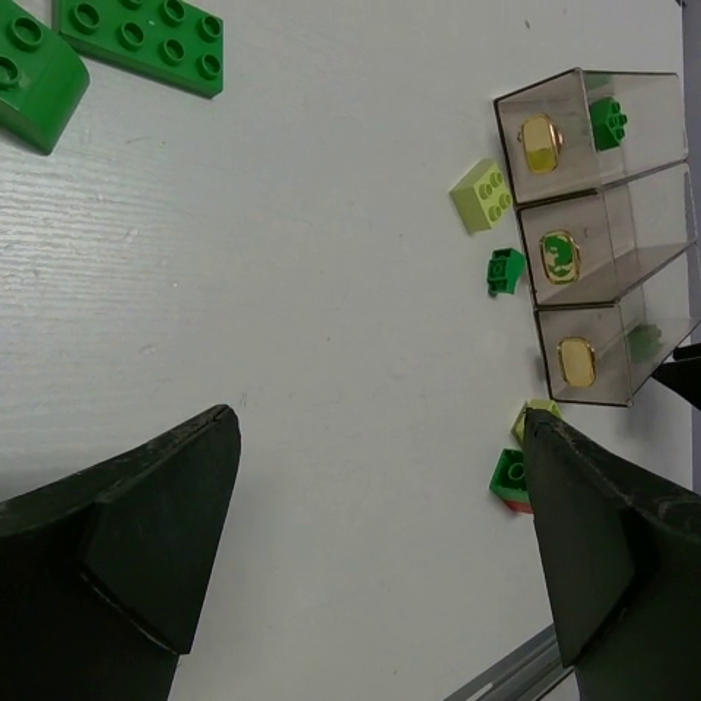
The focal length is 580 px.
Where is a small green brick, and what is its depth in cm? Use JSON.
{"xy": [479, 196], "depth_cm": 36.6}
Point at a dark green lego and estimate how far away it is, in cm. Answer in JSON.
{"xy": [162, 40], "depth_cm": 22.6}
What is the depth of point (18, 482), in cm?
19.7
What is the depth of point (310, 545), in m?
0.290
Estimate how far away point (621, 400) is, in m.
0.426
